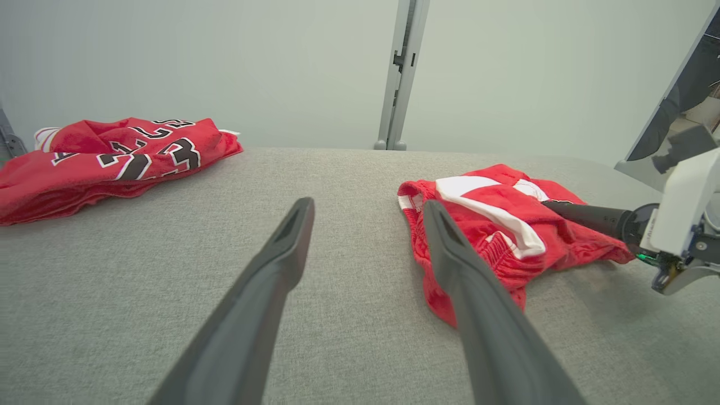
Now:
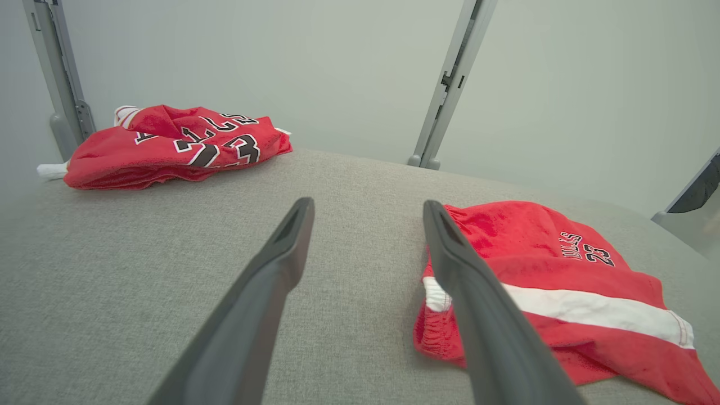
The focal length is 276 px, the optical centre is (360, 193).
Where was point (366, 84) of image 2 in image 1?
[317, 75]
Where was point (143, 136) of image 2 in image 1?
[61, 156]
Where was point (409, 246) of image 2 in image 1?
[373, 228]
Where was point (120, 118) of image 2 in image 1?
[40, 142]
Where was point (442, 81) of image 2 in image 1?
[394, 61]
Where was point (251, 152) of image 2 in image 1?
[189, 156]
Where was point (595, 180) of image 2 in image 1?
[556, 139]
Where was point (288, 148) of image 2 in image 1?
[237, 149]
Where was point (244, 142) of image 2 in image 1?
[179, 146]
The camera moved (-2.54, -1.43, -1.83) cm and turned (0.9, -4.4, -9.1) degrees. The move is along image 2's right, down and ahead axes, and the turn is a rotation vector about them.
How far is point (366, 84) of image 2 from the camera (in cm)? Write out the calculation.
Match in image 1: (317, 75)
Lens distortion: small
With the camera's turn undone = (317, 75) rotated by (-0.9, 4.4, 9.1) degrees = (357, 77)
Shift in x = 357 - 366 = -9 px, too small to triangulate
Depth ≈ 78.4 cm
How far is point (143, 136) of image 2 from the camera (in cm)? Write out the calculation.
Match in image 1: (61, 156)
Lens distortion: too large to triangulate
Depth ≈ 29.4 cm
